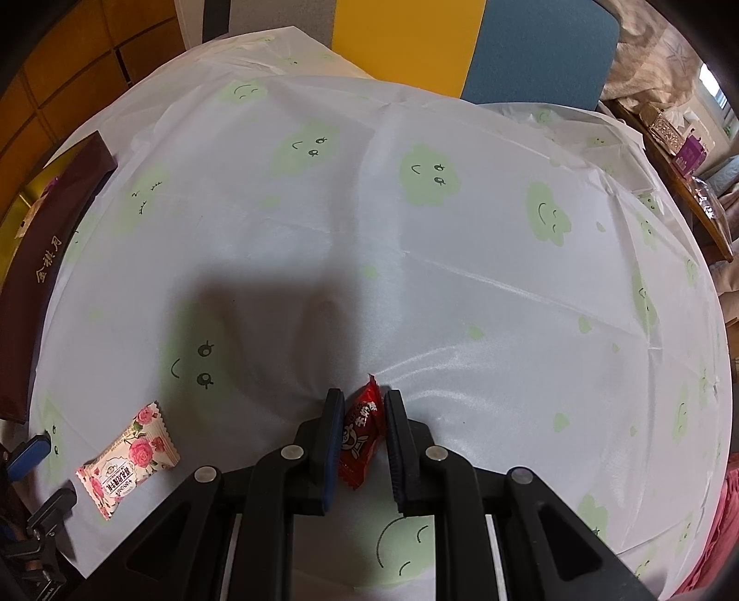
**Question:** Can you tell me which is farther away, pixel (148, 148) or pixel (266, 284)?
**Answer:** The more distant is pixel (148, 148).

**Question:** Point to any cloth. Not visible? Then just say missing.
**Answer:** (462, 287)

